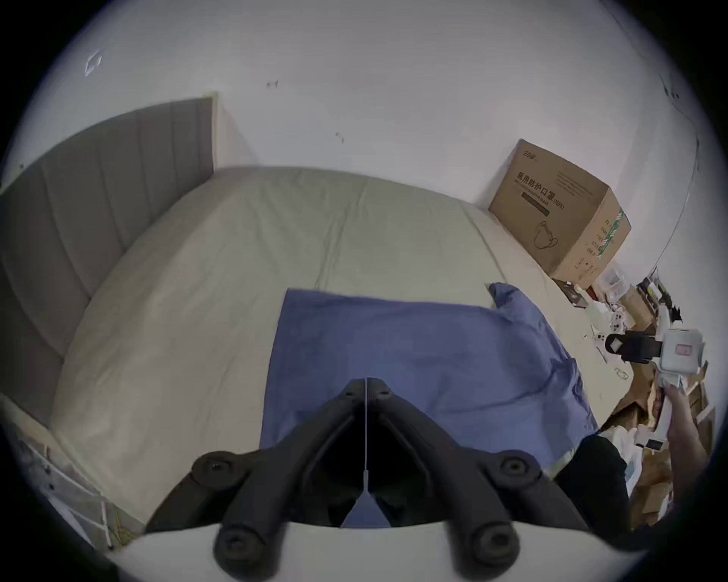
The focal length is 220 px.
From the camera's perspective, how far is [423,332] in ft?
1.216

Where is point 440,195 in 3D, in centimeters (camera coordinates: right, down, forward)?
(39.4, -50.0, 100.3)

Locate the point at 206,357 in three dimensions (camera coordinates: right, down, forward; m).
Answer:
(-0.235, 0.097, 0.255)

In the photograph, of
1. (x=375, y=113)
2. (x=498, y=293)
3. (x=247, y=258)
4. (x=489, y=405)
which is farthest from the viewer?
(x=375, y=113)

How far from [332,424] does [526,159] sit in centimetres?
135.1

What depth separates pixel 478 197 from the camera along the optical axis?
1.078 meters

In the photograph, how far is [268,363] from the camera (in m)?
0.276

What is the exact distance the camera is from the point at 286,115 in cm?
68.9

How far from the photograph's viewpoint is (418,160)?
91.0cm

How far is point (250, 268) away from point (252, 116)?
82.2 cm

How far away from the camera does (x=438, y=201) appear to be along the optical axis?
920 mm

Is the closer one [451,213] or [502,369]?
[502,369]

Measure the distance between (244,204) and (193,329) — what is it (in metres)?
0.446

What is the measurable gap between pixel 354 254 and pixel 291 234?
0.164m

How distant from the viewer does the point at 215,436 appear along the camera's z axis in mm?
188

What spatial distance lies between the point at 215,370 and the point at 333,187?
0.731 m

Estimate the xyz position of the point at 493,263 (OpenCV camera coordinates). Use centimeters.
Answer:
(41.7, -9.1, 61.4)

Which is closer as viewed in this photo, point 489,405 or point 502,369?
point 489,405

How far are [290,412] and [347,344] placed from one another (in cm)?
13.4

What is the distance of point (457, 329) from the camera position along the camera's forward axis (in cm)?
39.2

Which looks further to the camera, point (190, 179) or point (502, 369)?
point (190, 179)

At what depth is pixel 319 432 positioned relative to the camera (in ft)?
0.216

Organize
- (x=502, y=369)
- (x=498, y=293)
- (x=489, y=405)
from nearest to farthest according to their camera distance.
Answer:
1. (x=489, y=405)
2. (x=502, y=369)
3. (x=498, y=293)
